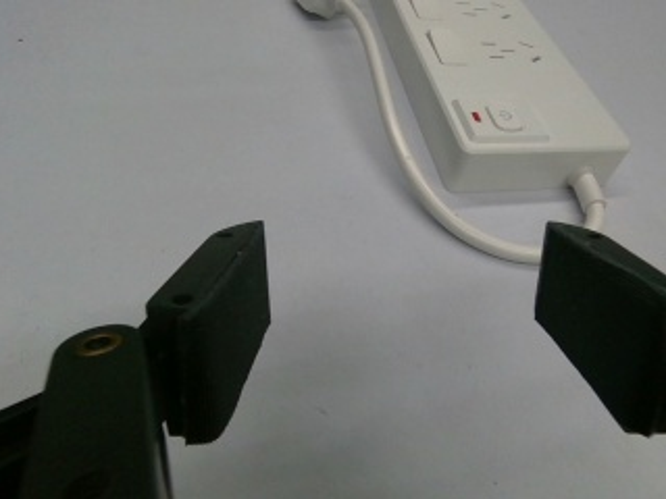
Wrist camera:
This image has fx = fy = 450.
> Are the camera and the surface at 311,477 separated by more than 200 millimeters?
No.
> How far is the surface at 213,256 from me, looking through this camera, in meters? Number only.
0.088
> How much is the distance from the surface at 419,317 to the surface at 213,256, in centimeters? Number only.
9.5
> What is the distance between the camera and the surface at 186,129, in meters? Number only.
0.212
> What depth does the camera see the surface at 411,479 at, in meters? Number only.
0.131
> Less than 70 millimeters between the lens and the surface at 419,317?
No.
